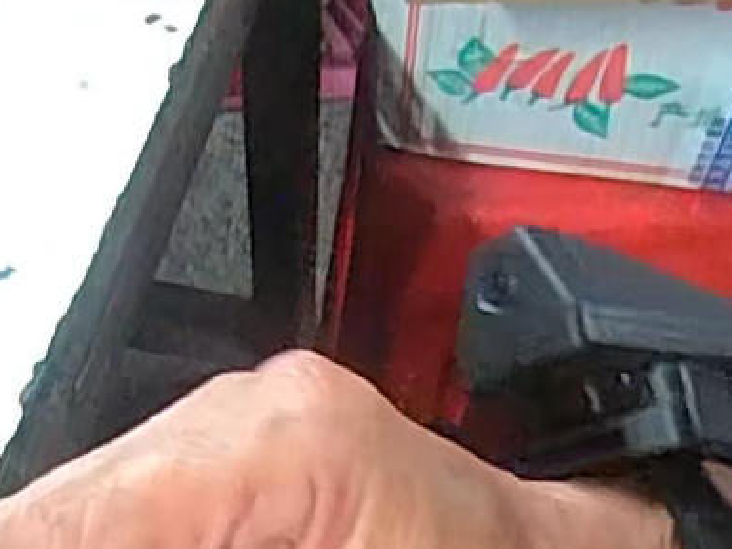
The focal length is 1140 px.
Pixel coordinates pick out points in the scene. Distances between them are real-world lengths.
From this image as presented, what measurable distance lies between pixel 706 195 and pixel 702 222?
0.039 feet

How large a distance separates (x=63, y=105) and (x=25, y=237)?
5.5cm

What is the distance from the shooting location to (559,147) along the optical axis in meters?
0.51

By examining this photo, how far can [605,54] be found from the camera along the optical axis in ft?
1.55

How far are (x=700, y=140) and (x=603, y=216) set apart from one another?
54mm

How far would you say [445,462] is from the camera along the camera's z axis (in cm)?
17.3

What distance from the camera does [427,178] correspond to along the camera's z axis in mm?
524

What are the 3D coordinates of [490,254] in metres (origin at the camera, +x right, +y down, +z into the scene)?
(0.024, -0.004, 0.228)

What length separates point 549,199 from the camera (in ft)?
1.72

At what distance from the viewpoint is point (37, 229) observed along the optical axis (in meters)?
0.30

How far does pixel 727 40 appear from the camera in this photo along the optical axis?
457 millimetres

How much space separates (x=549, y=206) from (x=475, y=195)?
3.4 centimetres

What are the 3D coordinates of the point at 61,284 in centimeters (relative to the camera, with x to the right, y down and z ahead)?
(-7.9, 0.3, 29.1)

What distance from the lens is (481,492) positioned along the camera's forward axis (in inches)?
6.89

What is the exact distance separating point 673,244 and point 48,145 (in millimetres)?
304

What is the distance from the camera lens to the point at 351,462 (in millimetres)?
160

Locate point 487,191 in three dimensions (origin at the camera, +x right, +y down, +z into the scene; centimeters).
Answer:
(5.4, -3.8, 52.5)
